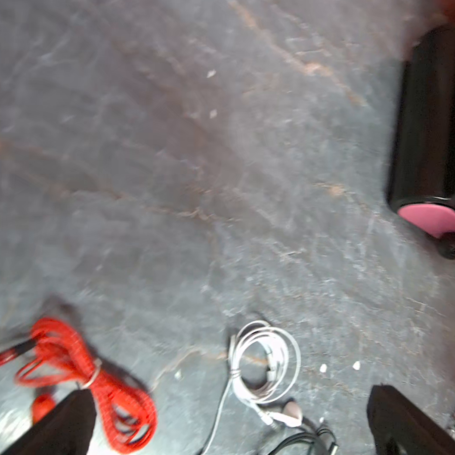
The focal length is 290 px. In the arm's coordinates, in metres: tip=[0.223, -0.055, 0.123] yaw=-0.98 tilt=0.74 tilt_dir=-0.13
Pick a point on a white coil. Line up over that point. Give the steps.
White coil: at (273, 366)
Going straight down, the gripper lands at: (143, 327)
Offset right in the image ≈ 0.104 m
Offset up in the image ≈ -0.041 m
Image right, in the arm's axes = (cos(yaw), sin(yaw)) = (cos(-0.98), sin(-0.98)) = (0.557, -0.830)
Image up, in the arm's axes = (-sin(yaw), cos(yaw)) = (0.830, 0.557)
Move = offset right × image right + offset up × image up = 0.104 × (0.557, -0.830) + (-0.041) × (0.830, 0.557) = (0.024, -0.109) m
Goal = tip + move = (0.223, -0.055) + (0.024, -0.109) = (0.247, -0.164) m
Distance to move = √(0.024² + (-0.109)²) = 0.112 m
Lined up before moving (within 0.02 m)? 0.112 ≥ 0.02, so no
